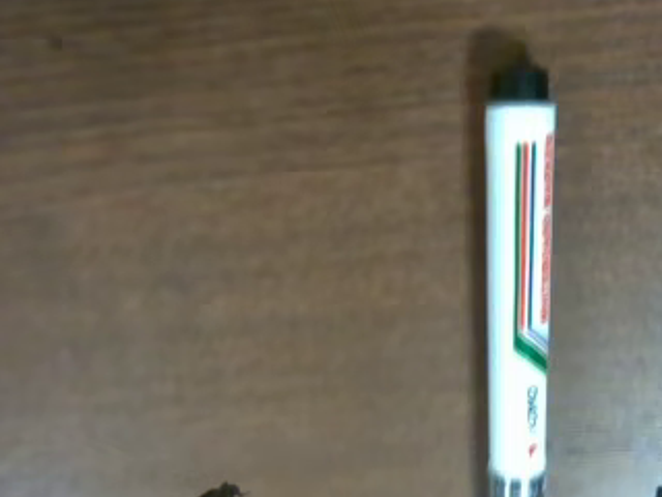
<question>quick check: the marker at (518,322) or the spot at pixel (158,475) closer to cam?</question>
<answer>marker at (518,322)</answer>
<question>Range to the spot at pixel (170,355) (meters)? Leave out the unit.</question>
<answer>0.193</answer>
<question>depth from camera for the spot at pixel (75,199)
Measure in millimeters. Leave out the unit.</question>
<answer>190</answer>
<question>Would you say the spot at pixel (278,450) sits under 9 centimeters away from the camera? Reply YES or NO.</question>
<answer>NO</answer>
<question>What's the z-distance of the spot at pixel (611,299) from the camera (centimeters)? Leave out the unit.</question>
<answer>16.4</answer>
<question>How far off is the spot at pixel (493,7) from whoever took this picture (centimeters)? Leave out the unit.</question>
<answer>15.8</answer>
